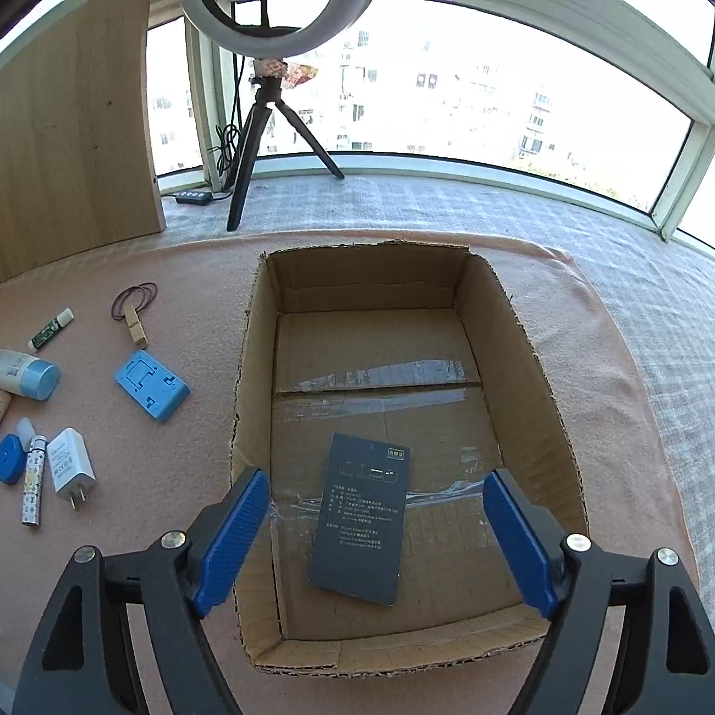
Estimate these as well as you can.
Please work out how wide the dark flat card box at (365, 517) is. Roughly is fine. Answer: About 5 cm
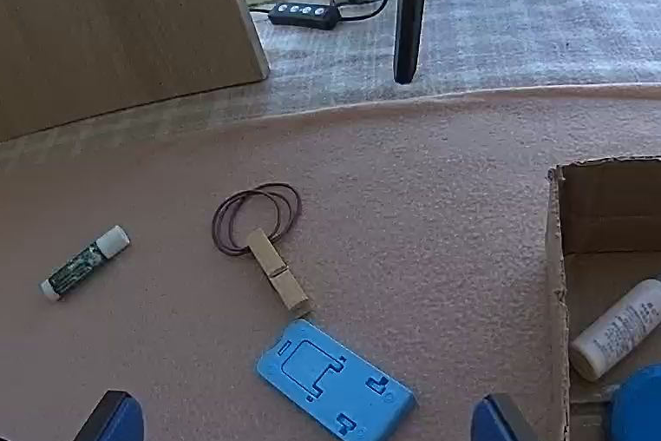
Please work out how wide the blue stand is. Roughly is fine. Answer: About 4 cm
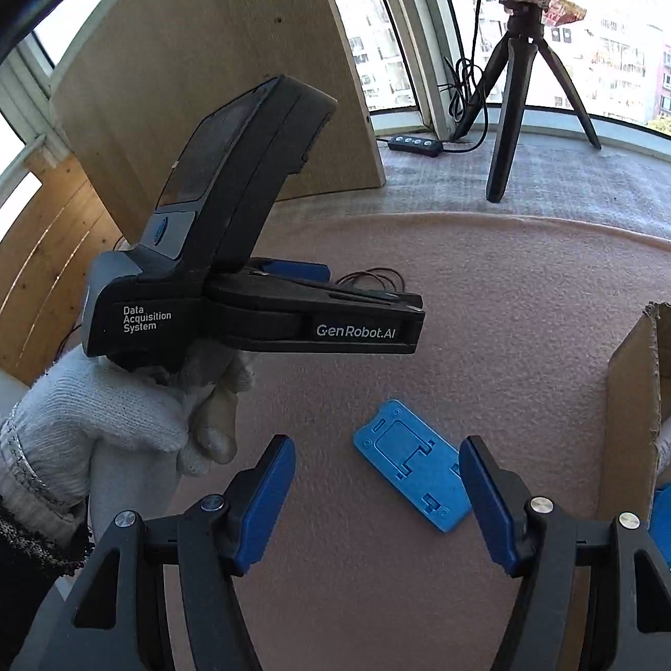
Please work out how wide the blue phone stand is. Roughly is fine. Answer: About 4 cm
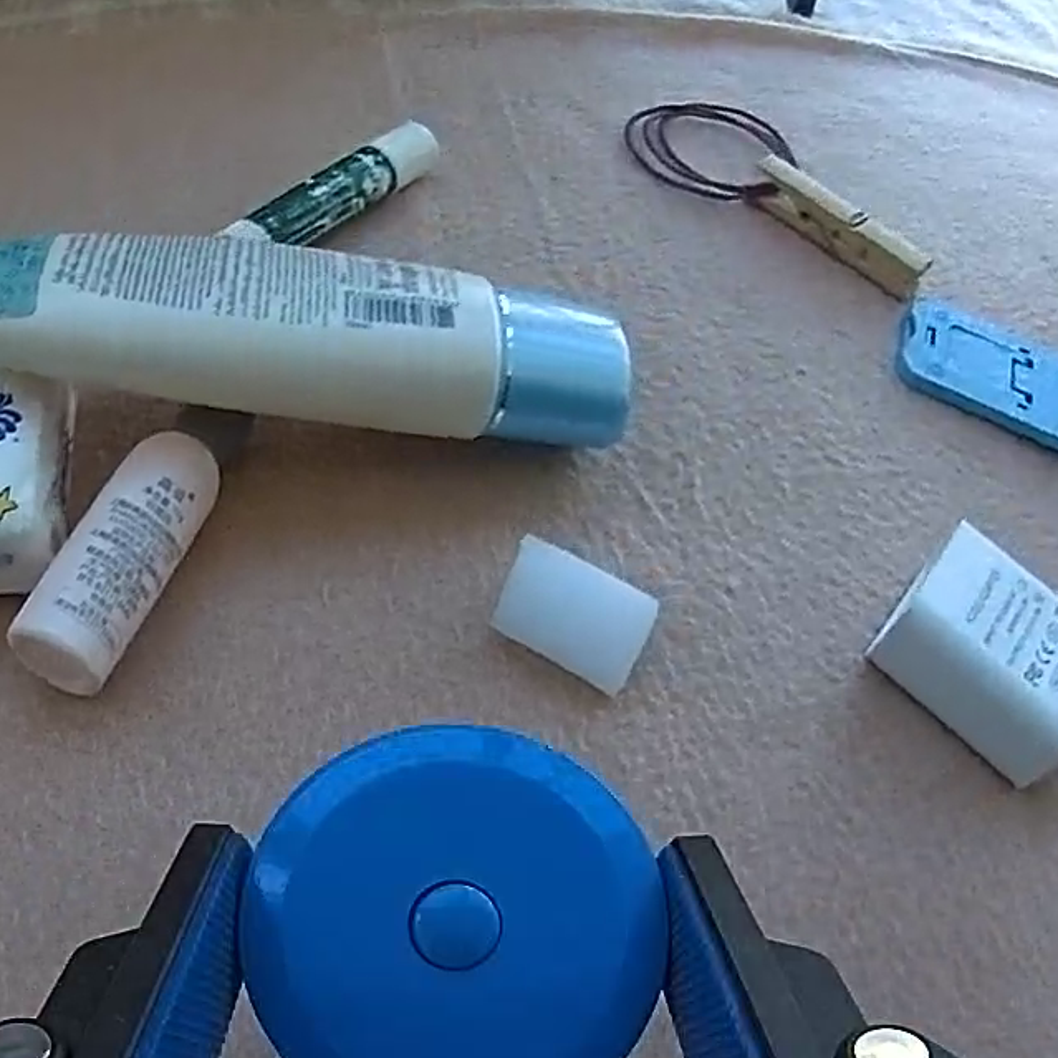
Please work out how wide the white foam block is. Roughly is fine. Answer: About 2 cm
